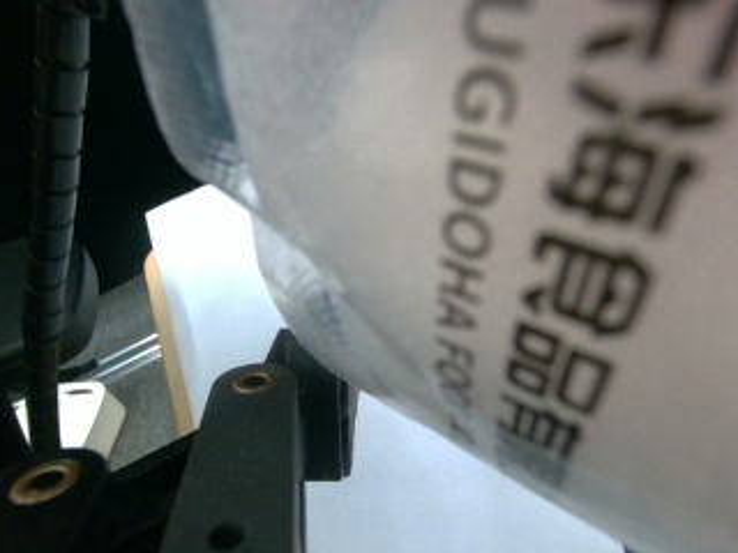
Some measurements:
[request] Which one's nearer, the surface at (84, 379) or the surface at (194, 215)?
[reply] the surface at (194, 215)
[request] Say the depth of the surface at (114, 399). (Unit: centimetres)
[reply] 109.8 centimeters
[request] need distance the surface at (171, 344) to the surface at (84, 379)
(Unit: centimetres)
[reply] 107.5 centimeters
